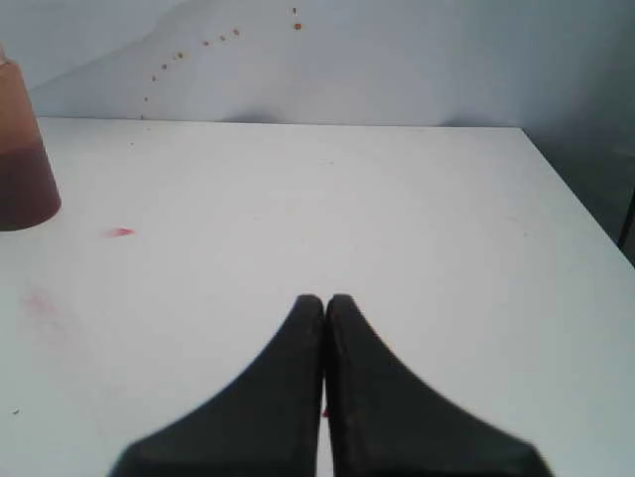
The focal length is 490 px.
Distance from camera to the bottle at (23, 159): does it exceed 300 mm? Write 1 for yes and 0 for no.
1
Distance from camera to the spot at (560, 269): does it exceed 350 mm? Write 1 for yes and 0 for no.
1
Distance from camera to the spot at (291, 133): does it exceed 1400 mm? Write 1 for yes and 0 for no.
0
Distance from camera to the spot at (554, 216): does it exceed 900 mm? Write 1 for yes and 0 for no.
0
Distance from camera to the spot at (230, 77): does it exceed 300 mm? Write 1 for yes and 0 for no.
1
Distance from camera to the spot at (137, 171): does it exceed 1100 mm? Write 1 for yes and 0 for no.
0
